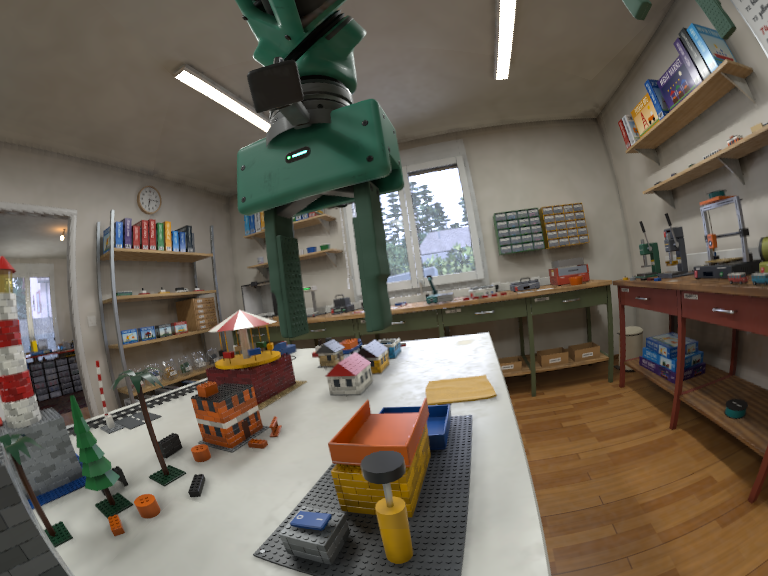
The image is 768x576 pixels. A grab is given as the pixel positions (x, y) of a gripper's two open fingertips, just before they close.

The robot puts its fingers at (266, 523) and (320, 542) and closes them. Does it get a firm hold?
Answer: No

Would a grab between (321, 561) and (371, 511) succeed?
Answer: No

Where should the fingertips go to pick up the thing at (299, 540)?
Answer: [[311, 566], [350, 518]]

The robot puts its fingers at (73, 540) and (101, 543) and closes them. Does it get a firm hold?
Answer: No

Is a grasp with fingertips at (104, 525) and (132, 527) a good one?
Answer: Yes

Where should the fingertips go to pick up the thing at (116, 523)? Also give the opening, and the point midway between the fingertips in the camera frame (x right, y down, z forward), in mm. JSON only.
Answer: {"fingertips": [[105, 531], [129, 523]], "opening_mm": 38, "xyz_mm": [-315, 283, 181]}

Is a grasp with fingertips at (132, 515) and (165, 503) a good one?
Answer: Yes

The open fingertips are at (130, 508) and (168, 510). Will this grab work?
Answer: Yes

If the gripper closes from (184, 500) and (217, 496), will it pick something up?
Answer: No

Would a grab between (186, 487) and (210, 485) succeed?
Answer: Yes

